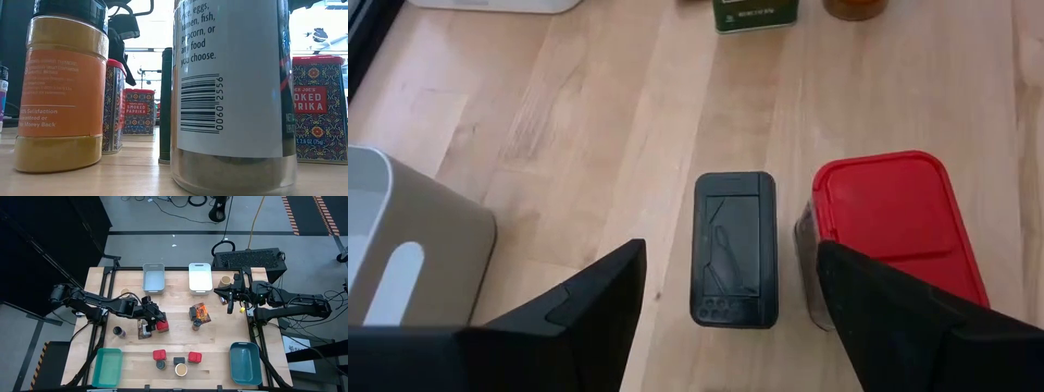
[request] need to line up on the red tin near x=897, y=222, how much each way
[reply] right: 58 mm, up: 7 mm
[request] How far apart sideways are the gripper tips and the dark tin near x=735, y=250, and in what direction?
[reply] right: 3 mm
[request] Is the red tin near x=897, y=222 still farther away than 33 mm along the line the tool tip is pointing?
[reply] no
